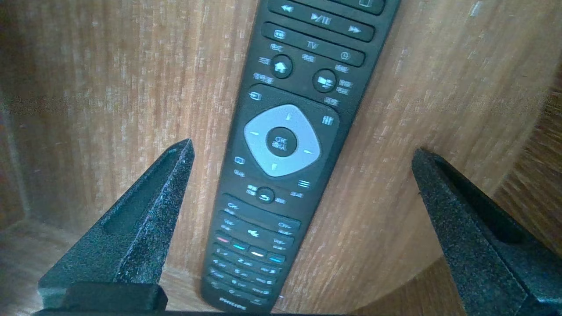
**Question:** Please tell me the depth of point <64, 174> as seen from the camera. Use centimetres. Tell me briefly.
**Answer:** The camera sees point <64, 174> at a depth of 18.8 cm.

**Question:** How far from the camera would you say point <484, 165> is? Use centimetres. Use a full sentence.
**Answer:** Seen from the camera, point <484, 165> lies at a depth of 12.7 cm.

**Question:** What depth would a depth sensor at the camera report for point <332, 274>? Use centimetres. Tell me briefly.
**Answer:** The range from the camera to point <332, 274> is 17.3 cm.

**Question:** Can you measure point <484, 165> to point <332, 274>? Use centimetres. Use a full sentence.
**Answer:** Measured point to point, point <484, 165> and point <332, 274> are 10.1 cm apart.

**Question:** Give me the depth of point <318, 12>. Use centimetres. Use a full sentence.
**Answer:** The distance from the camera to point <318, 12> comes out to 10.0 cm.

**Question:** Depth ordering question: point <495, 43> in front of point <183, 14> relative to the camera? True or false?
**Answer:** true

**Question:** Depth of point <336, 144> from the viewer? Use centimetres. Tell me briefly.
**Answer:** Point <336, 144> lies at roughly 12.0 cm from the camera.

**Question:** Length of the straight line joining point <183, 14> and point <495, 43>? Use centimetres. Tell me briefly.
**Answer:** The distance from point <183, 14> to point <495, 43> is 13.0 cm.

